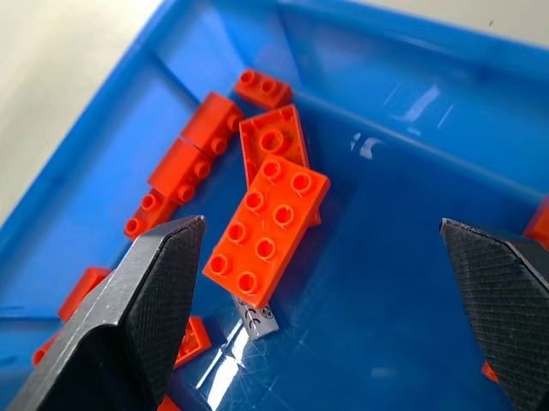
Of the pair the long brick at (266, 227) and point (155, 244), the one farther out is the long brick at (266, 227).
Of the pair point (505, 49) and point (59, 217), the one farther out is point (59, 217).
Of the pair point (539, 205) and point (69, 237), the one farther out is point (69, 237).
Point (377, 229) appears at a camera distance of 14 cm.
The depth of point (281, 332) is 15 cm.
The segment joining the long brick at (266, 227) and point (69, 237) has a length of 11 cm.
